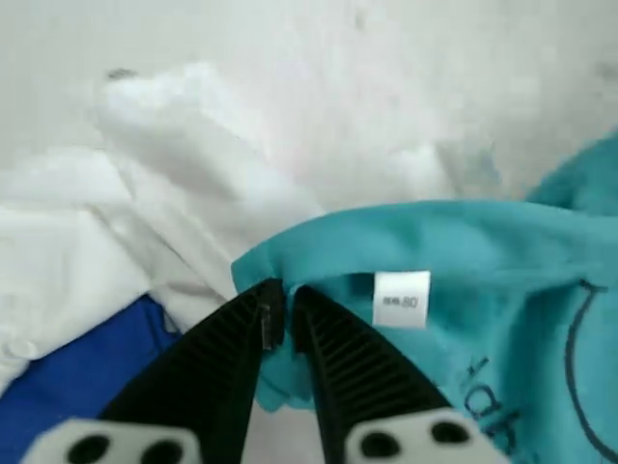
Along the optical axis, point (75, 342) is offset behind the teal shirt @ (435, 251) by 7.6 centimeters.
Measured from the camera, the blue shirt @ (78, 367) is 20.4 centimeters away.
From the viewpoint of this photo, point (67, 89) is 27.9 centimeters away.
